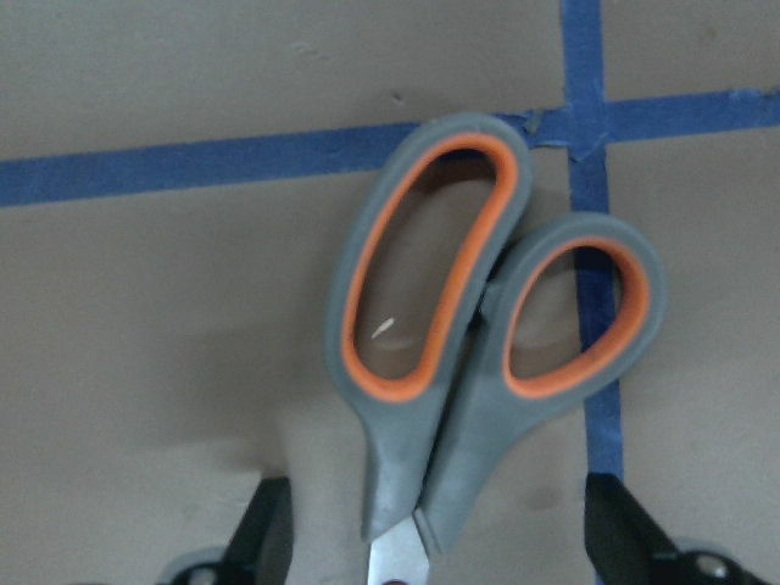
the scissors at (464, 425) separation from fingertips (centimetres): 3.0
